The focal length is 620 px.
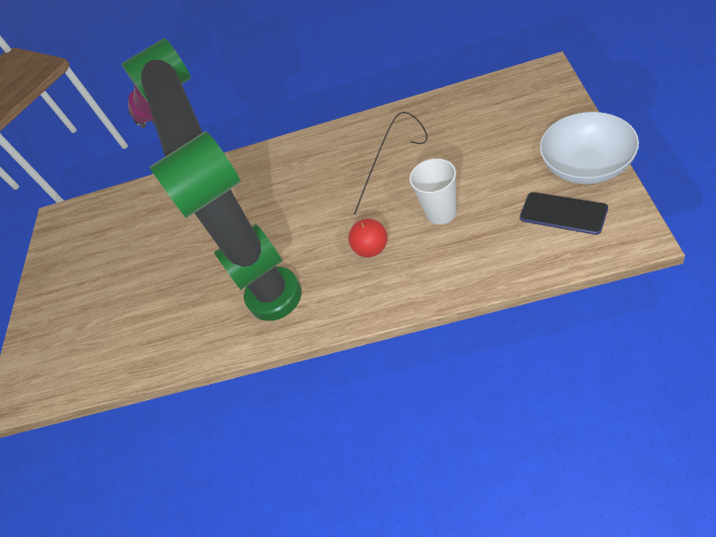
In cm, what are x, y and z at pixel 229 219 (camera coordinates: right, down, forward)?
(-20.0, -7.7, 96.4)

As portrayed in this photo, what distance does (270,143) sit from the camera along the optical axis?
1561mm

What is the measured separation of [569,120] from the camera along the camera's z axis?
4.187 ft

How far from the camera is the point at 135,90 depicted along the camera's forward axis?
4.041 ft

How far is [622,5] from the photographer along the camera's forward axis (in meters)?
2.478

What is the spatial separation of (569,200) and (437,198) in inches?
10.30

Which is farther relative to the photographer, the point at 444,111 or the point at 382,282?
the point at 444,111

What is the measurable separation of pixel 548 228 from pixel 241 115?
1.850 m

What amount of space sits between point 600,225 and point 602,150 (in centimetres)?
19.8

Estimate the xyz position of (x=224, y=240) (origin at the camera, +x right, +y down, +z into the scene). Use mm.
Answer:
(-218, -46, 1011)

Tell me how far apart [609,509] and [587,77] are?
5.077 feet

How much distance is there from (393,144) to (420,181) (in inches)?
9.06

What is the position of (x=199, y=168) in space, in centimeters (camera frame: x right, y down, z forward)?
(-21.7, -13.7, 84.6)

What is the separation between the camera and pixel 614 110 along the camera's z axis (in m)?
2.164

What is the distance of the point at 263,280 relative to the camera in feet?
3.838

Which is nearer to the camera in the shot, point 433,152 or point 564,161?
point 564,161

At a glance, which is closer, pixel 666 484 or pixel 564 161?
pixel 564 161

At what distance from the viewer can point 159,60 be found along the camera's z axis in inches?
44.62

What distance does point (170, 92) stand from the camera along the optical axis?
102.6 centimetres

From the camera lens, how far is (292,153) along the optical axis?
1.517 meters

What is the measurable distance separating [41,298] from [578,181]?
1210 millimetres
